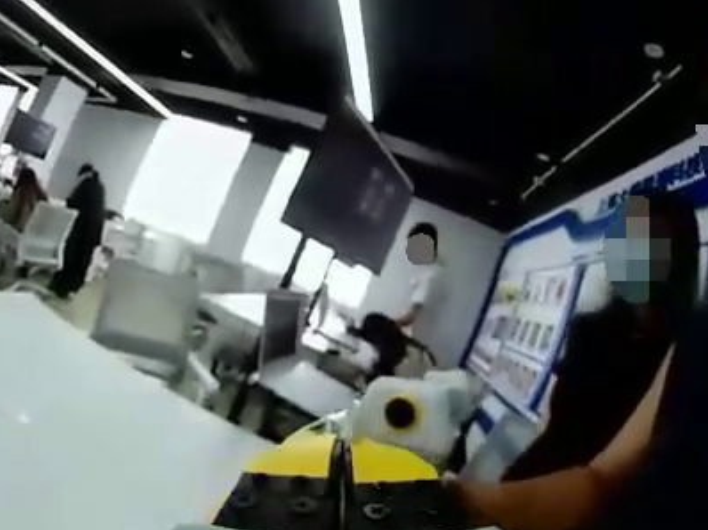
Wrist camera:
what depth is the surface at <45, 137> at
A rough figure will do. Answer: approx. 2.5 m
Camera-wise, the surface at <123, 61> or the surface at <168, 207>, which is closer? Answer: the surface at <123, 61>
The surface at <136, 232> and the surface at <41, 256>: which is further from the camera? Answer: the surface at <136, 232>
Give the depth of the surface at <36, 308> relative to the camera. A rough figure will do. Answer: approx. 0.8 m
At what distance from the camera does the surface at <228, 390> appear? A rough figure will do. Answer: approx. 2.2 m
